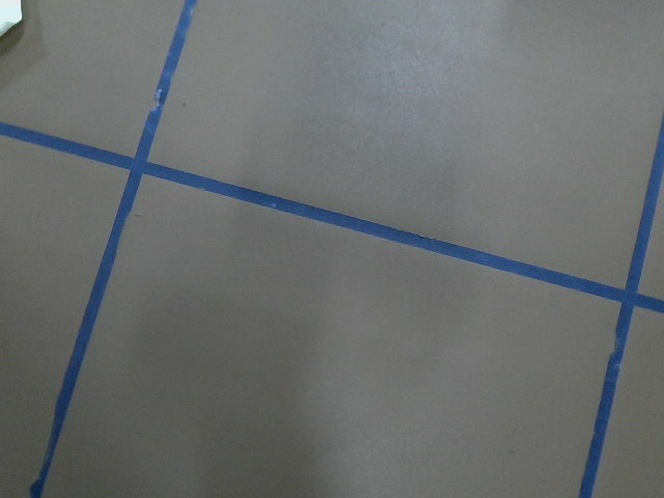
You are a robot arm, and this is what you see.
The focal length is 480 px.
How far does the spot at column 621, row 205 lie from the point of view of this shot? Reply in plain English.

Judging by eye, the spot at column 621, row 205 is 38.3 centimeters from the camera.

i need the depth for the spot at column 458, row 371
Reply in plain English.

The spot at column 458, row 371 appears at a camera distance of 37.1 centimeters.

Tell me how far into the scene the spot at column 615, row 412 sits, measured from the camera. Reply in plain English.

In this image, the depth of the spot at column 615, row 412 is roughly 37.0 centimeters.

